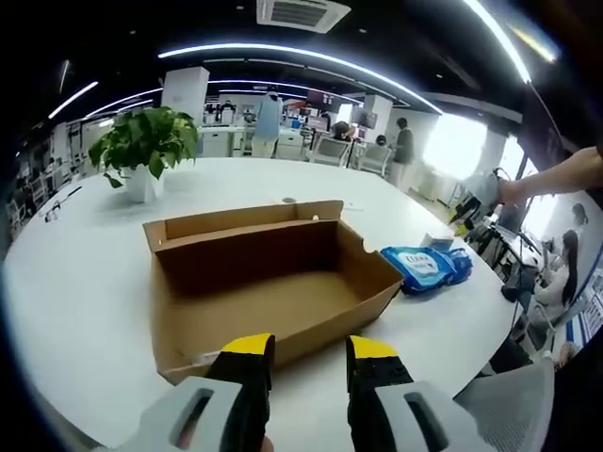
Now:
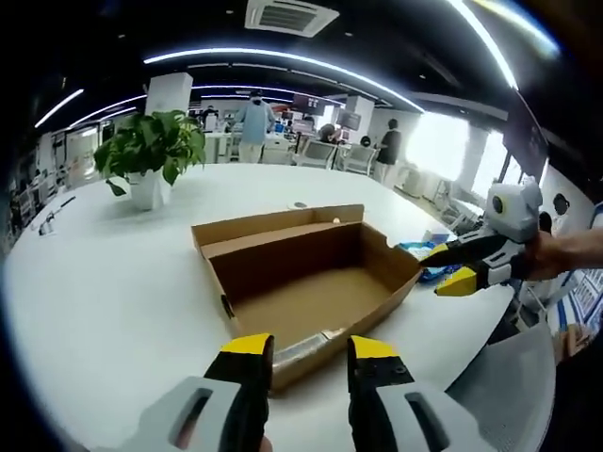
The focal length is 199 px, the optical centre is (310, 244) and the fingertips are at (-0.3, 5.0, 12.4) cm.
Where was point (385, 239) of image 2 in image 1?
[362, 241]
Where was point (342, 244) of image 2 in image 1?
[313, 243]
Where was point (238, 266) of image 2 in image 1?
[204, 261]
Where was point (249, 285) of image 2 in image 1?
[217, 281]
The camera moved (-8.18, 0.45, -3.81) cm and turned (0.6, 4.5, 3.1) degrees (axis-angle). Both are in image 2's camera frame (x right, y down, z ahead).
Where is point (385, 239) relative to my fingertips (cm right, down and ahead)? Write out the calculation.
Same point in image 1: (362, 241)
Lens distortion: too large to triangulate
Depth ≈ 34.7 cm
Right of the camera ≈ 13.8 cm
Down from the camera ≈ -1.0 cm
From the fingertips = (right, down, depth) - fingertips = (13.8, -1.0, 34.7) - (-0.3, 5.0, 12.4) = (14.1, -6.0, 22.3) cm
Between the fingers? no
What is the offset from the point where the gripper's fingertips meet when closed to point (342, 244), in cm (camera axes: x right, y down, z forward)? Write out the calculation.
Same point in image 1: (313, 243)
Lens distortion: small
Corrected for the turn = (313, 243) rotated by (-0.6, -4.5, -3.1) degrees = (297, 245)
Parallax in x = 297 - 342 = -45 px
Pixels from centre = 297 - 310 = -13 px
Depth = (focal length · move right - pixels from centre · move ahead) / parallax = (199 · (-8.18) - (-13) · (-3.81)) / (-45) = (-1627.82 - 49.53) / (-45) = -1677.35 / (-45) = 37.3 cm
Right of the camera = (x - centre x) · depth / focal length = (342 - 310) · 37.3 / 199 = 6.0 cm
Down from the camera = (y - centre y) · depth / focal length = (244 - 244) · 37.3 / 199 = 0.0 cm
From the fingertips = (right, down, depth) - fingertips = (6.0, 0.0, 37.3) - (-0.3, 5.0, 12.4) = (6.3, -5.0, 24.9) cm
Between the fingers? no
